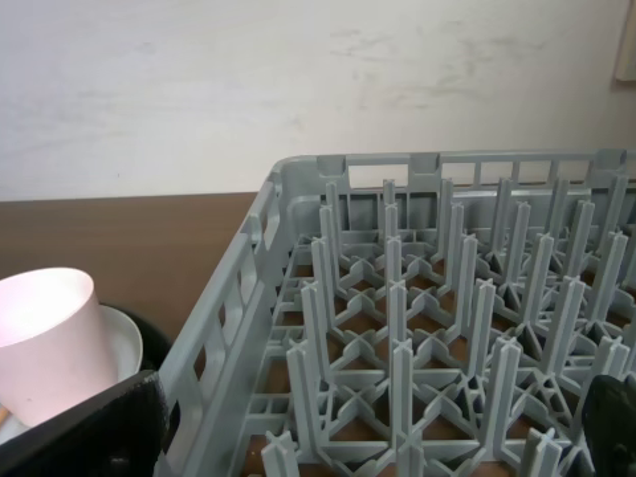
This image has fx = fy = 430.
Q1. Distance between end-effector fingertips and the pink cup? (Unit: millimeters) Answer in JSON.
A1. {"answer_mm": 245}

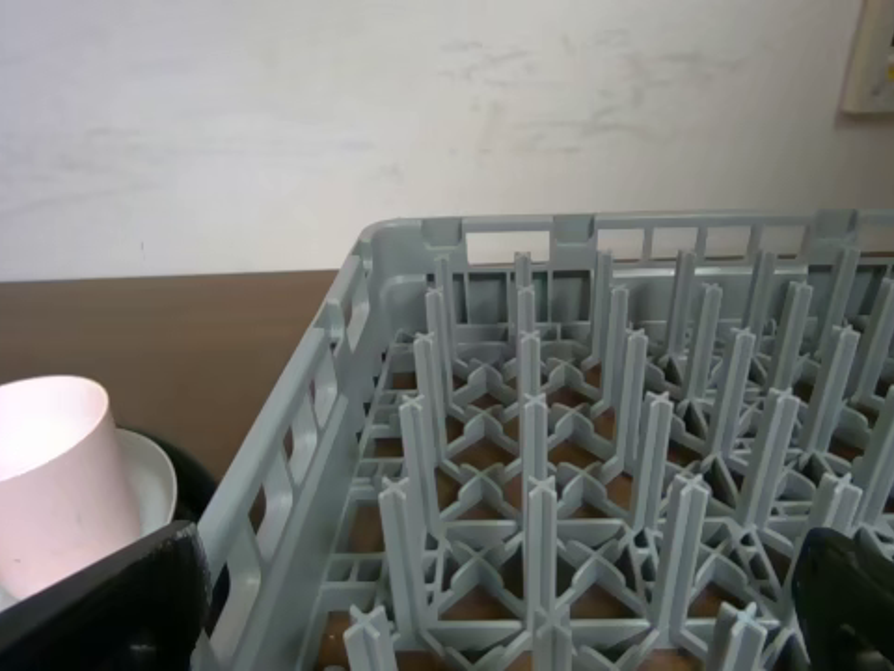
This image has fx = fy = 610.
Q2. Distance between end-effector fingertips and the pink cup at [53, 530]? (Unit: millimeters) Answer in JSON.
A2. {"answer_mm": 246}

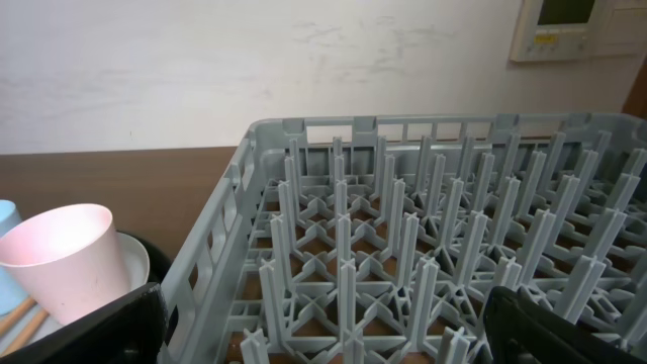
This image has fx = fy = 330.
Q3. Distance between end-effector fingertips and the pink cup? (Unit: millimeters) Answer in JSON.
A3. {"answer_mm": 231}

